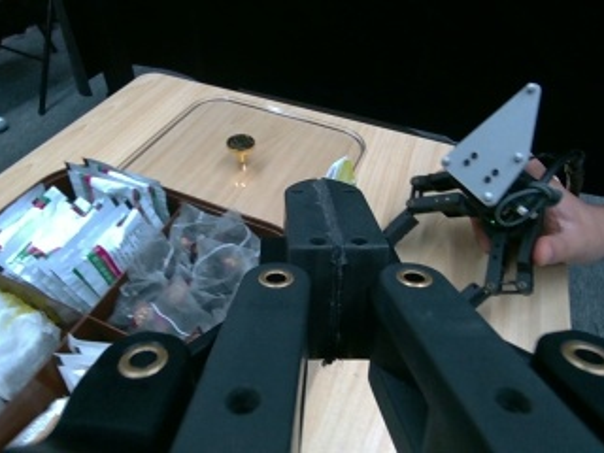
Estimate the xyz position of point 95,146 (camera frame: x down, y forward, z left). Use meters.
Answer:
(-0.101, 0.503, 0.260)

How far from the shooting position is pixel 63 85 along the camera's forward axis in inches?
79.37

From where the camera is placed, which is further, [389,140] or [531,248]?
[389,140]

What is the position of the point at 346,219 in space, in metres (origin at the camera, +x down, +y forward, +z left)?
(-0.002, 0.104, -0.011)

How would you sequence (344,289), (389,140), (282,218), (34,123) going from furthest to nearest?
1. (34,123)
2. (389,140)
3. (282,218)
4. (344,289)

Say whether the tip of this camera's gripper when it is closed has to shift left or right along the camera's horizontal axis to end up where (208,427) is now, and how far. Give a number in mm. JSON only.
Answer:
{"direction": "left", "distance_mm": 18}

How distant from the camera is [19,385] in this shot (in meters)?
0.283

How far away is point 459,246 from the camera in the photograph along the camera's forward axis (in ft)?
1.367

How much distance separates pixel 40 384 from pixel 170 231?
13.9 centimetres

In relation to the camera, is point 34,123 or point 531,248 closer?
point 531,248

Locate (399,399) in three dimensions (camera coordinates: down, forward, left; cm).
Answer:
(3.3, 7.8, -1.8)

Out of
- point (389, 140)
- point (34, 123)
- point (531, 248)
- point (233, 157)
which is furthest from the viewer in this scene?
point (34, 123)

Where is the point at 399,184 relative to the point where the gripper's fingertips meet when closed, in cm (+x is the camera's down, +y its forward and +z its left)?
(-5.6, 36.6, -10.6)

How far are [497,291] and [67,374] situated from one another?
1.047 ft

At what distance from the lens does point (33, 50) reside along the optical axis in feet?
7.311

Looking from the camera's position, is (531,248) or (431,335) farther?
(531,248)

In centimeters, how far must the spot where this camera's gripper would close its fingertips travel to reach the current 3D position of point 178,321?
18.7

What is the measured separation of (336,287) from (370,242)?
1.3 centimetres

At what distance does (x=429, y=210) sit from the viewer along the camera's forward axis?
14.97 inches

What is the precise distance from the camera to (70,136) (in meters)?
0.516

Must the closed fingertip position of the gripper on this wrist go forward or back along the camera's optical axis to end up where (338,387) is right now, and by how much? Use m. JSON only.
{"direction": "forward", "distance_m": 0.197}

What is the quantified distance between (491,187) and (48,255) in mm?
332

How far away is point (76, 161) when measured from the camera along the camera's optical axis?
0.480 m

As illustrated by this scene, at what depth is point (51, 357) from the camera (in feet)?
0.856

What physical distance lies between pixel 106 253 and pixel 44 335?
0.257 feet

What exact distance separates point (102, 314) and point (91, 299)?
27 mm

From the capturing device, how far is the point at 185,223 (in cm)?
33.6
